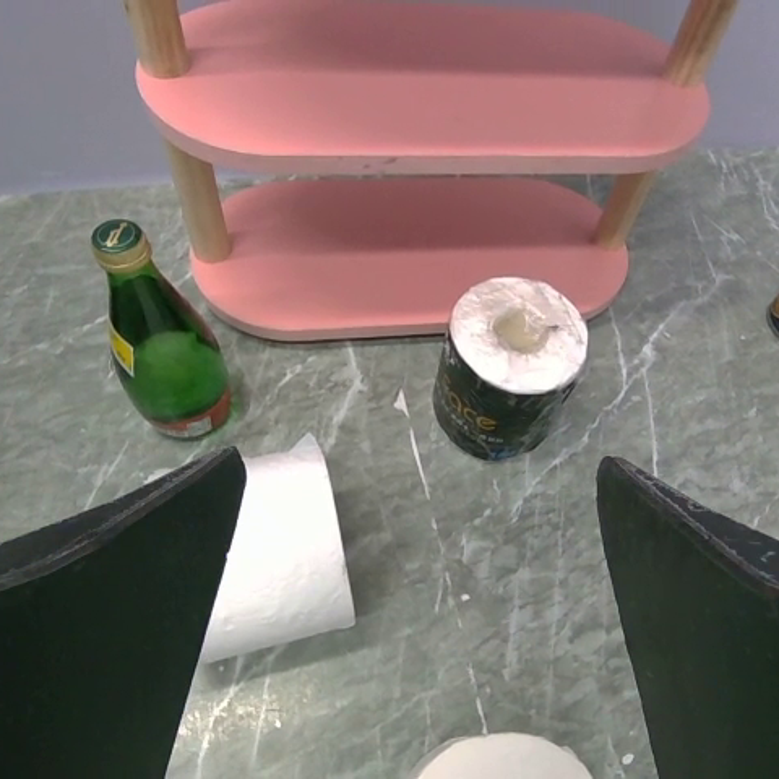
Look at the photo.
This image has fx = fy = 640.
Input: During a left-to-right gripper sweep in the camera's view, is the green bottle located at 169,361 reached before or after the gripper's present spot?
Output: Before.
Input: Which word, right or left, makes 'the white roll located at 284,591 is not to the ___ of the gripper' true from the camera's view?
Output: Right.
Input: Coming at the green bottle located at 169,361 from the side opposite the gripper: is that from the right or left in the image?
Output: Left.
Input: To measure how far the white roll is from the gripper, holding the tape's zero end at the white roll, which way would the tape run as seen from the camera, left or right?
Output: Right.
